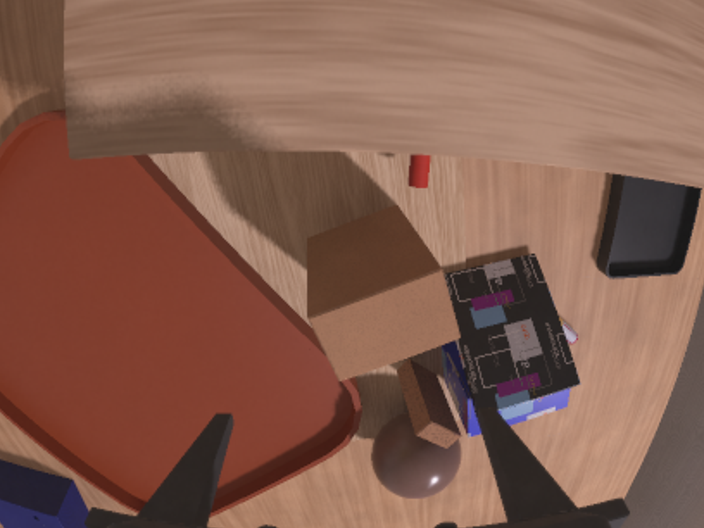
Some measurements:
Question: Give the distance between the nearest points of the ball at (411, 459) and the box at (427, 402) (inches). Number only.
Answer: 0.3

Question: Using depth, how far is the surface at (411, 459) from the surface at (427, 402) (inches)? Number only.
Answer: 1.8

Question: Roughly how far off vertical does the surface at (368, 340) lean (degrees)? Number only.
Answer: 90

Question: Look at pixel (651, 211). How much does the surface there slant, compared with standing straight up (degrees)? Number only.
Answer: 90

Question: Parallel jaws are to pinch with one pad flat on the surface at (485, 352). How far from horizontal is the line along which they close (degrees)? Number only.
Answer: 40

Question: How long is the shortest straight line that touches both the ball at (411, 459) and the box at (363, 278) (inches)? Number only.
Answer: 4.1

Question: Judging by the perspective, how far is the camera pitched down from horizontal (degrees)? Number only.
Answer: 66

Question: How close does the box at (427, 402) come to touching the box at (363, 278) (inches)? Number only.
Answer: 2.9

